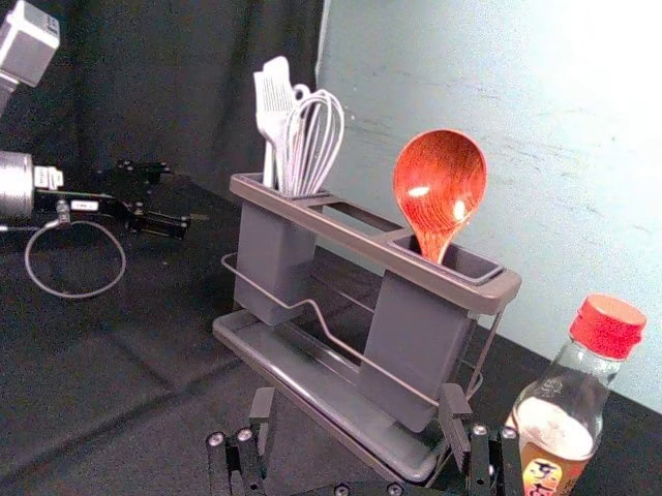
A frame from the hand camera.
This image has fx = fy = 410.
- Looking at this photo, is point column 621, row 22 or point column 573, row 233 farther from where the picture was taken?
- point column 573, row 233
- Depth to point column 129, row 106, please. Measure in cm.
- approx. 78cm
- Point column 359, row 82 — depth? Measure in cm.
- approx. 89cm
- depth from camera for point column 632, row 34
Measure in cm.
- approx. 59cm
